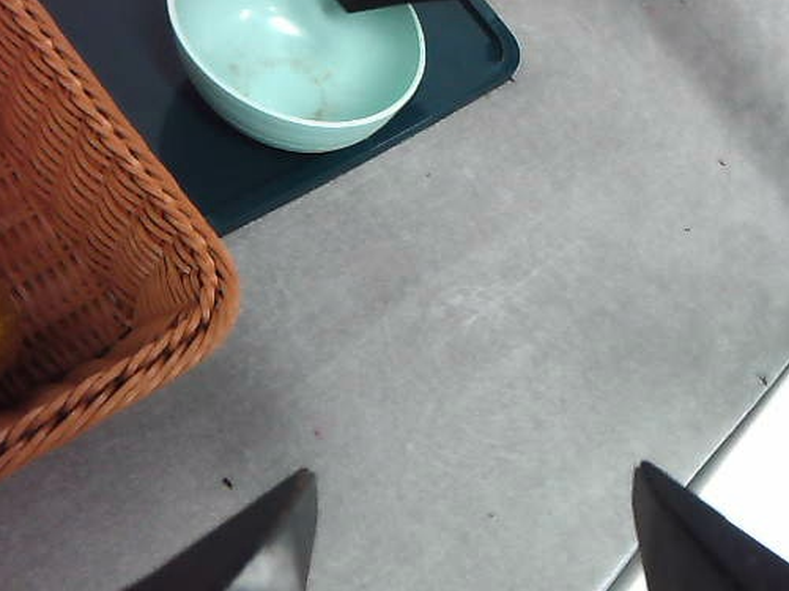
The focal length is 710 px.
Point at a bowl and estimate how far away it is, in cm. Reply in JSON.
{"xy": [306, 76], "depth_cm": 39.9}
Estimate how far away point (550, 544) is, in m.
0.354
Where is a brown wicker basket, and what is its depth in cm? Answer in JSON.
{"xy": [117, 273], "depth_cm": 30.2}
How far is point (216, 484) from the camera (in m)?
0.305
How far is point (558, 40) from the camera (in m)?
0.495
